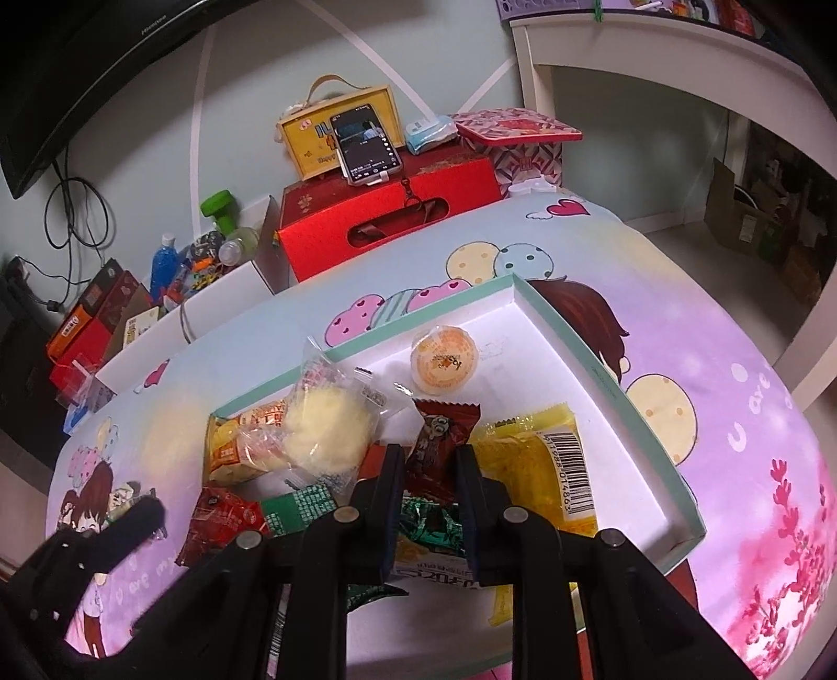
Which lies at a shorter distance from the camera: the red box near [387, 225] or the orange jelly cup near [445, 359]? the orange jelly cup
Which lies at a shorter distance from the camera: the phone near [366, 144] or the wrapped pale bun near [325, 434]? the wrapped pale bun
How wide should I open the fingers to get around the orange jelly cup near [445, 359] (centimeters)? My estimate is 4.8 cm.
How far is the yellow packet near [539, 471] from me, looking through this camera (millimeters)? Roughly 137 mm from the viewpoint.
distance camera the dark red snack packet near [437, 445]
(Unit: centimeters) It's about 11.8 cm away.
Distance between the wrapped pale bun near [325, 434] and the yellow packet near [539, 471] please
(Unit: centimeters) They're about 11.6 cm apart.
